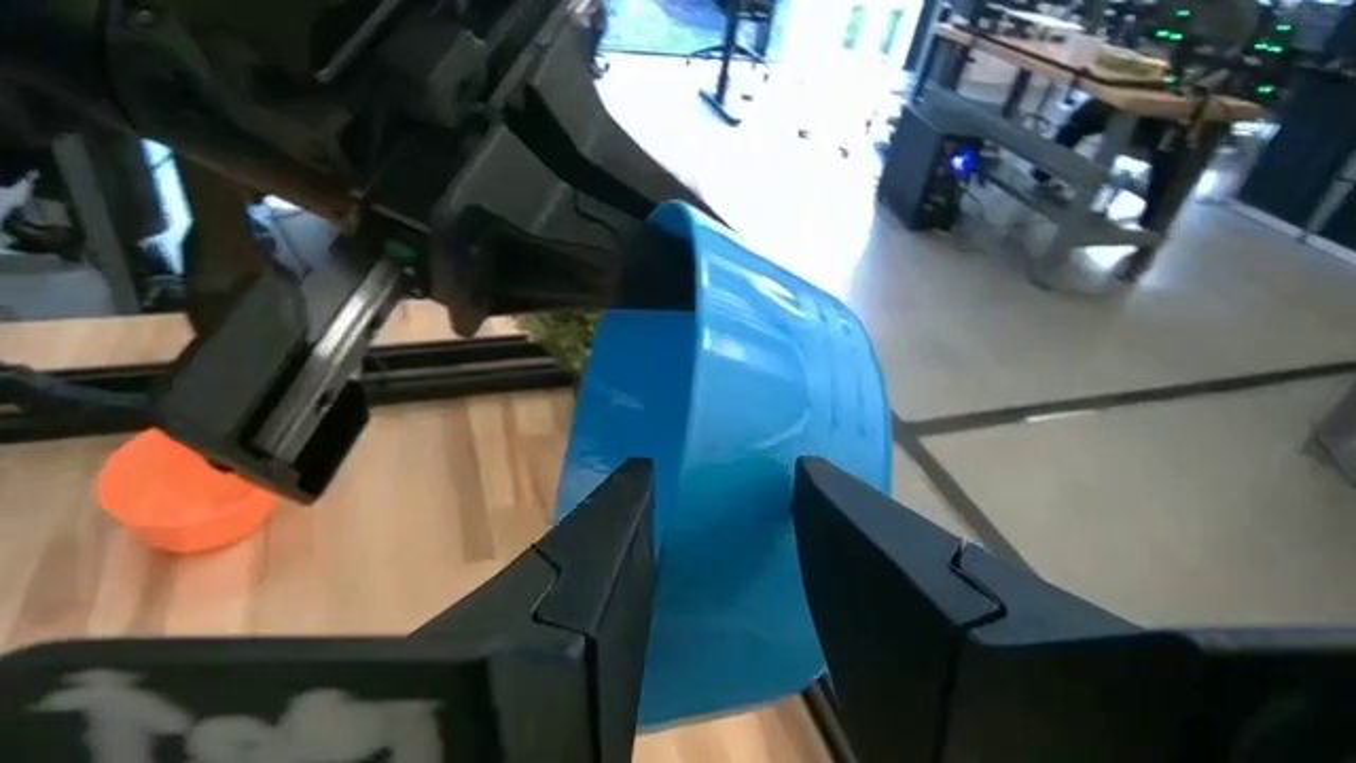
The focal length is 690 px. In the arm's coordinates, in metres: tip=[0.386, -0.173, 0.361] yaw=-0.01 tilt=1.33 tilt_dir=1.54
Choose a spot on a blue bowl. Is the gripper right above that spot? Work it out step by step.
Blue bowl: at (732, 388)
Where the gripper would land: (741, 497)
Error right in the image: about -0.003 m
Error up in the image: about 0.008 m
Image right, in the arm's axes = (cos(yaw), sin(yaw)) = (cos(-0.01), sin(-0.01)) = (1.000, -0.010)
Image up, in the arm's axes = (-sin(yaw), cos(yaw)) = (0.010, 1.000)
Move = error right * image right + error up * image up = -0.003 * (1.000, -0.010) + 0.008 * (0.010, 1.000) = (-0.003, 0.008) m
New position = tip + move = (0.386, -0.173) + (-0.003, 0.008) = (0.383, -0.165) m
Length of the move = sqrt((-0.003)^2 + 0.008^2) = 0.009 m
Lined up (within 0.02 m)? 0.009 < 0.02, so yes
